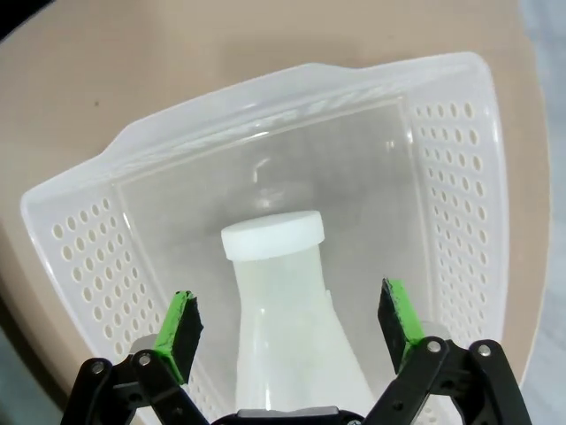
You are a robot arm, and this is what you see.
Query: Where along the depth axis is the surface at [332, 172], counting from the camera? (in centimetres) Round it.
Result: 19cm
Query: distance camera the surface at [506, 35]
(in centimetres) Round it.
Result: 16cm
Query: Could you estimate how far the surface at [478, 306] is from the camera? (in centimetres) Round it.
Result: 15cm
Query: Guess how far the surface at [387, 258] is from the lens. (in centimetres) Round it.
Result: 20cm
